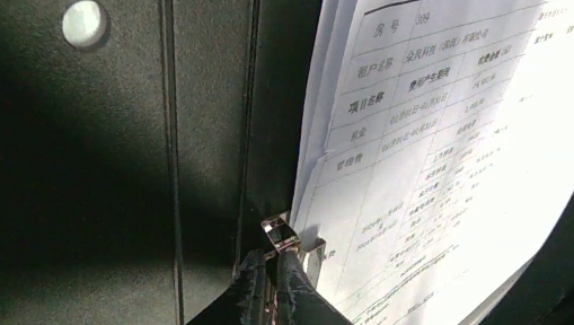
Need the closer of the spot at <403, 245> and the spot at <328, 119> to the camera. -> the spot at <328, 119>
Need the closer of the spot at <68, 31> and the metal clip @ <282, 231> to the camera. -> the spot at <68, 31>
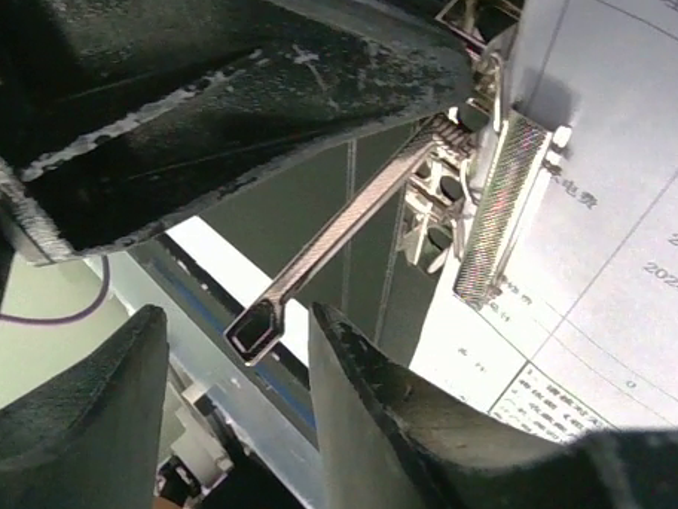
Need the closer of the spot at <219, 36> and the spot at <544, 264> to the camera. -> the spot at <219, 36>
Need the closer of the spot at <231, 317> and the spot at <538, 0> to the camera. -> the spot at <538, 0>
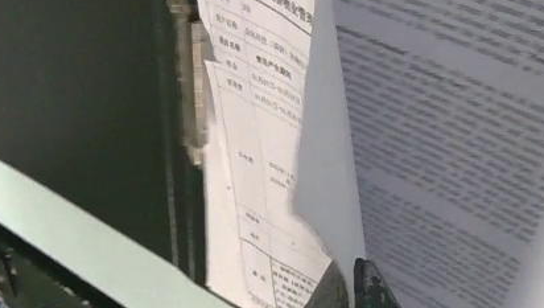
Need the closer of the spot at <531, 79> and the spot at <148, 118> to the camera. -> the spot at <531, 79>
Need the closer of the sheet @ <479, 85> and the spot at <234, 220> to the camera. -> the sheet @ <479, 85>
